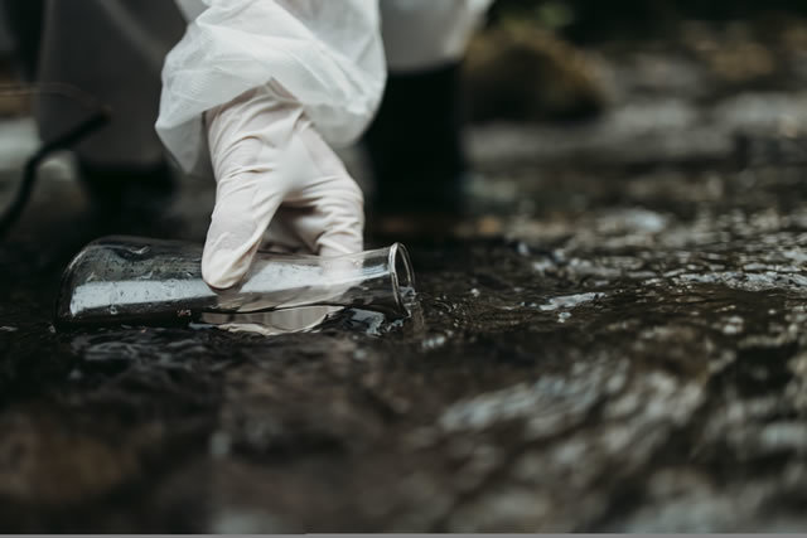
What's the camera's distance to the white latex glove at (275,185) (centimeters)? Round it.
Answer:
In this image, the depth of the white latex glove at (275,185) is roughly 50 centimeters.
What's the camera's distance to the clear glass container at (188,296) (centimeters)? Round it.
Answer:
In this image, the depth of the clear glass container at (188,296) is roughly 48 centimeters.
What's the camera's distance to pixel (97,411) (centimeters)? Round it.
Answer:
In this image, the depth of pixel (97,411) is roughly 42 centimeters.
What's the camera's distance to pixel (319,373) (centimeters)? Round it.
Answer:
In this image, the depth of pixel (319,373) is roughly 44 centimeters.
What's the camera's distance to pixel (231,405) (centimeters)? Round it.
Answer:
In this image, the depth of pixel (231,405) is roughly 42 centimeters.
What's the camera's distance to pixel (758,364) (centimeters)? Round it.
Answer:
In this image, the depth of pixel (758,364) is roughly 43 centimeters.
